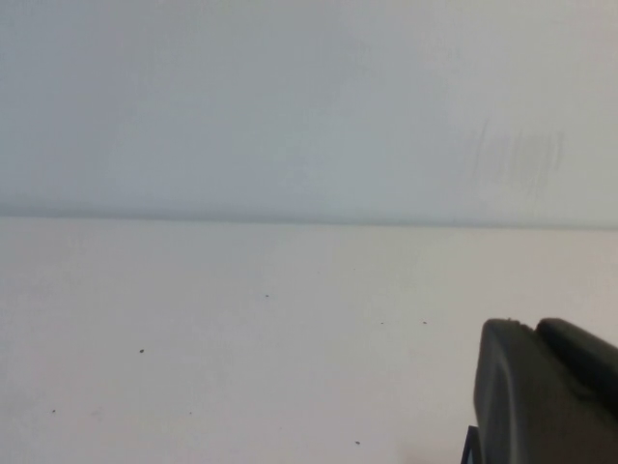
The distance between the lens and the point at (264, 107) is 70.4 cm.
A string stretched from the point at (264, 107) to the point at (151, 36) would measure 14.8 cm.
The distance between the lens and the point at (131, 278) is 64.0 cm.
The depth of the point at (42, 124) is 70.9 cm.
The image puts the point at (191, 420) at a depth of 43.2 cm.
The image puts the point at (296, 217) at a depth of 78.1 cm.
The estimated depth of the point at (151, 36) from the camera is 66.1 cm.
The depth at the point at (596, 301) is 61.7 cm.
